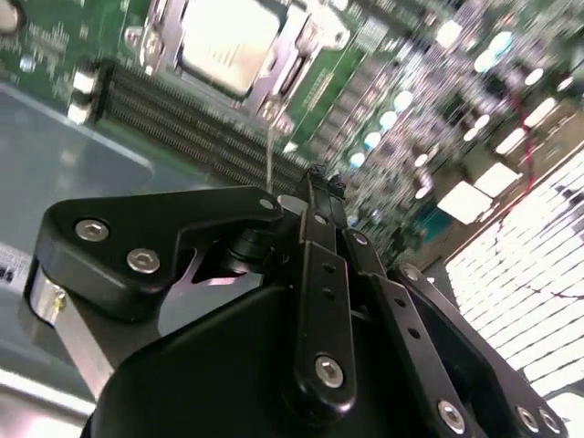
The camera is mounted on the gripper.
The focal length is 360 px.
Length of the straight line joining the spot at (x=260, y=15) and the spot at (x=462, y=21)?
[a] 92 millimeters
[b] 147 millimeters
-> [a] 92 millimeters
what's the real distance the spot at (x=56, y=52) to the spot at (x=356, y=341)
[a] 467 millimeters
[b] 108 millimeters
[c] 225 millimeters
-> [c] 225 millimeters
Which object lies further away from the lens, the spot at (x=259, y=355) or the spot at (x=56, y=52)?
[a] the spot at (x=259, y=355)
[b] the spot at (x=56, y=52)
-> [b] the spot at (x=56, y=52)
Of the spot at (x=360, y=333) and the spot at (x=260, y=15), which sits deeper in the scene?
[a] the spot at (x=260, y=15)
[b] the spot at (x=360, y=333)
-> [a] the spot at (x=260, y=15)
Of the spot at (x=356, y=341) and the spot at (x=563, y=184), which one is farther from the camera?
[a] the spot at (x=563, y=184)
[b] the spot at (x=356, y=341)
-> [a] the spot at (x=563, y=184)
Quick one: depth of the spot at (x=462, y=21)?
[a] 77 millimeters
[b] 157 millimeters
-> [b] 157 millimeters
